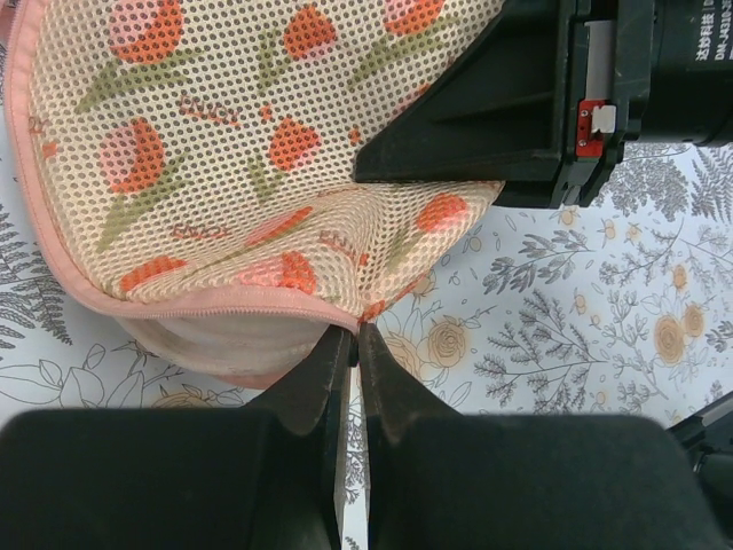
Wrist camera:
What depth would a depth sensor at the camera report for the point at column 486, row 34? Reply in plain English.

The photo places the point at column 486, row 34 at a depth of 165 millimeters.

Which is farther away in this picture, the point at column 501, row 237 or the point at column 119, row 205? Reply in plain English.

For the point at column 501, row 237 versus the point at column 119, row 205, the deeper object is the point at column 501, row 237.

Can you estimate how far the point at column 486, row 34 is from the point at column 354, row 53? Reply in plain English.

From the point at column 354, row 53 to the point at column 486, row 34 it is 50 millimeters.

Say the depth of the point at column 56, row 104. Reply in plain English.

Along the camera's viewing axis, the point at column 56, row 104 is 154 millimeters out.

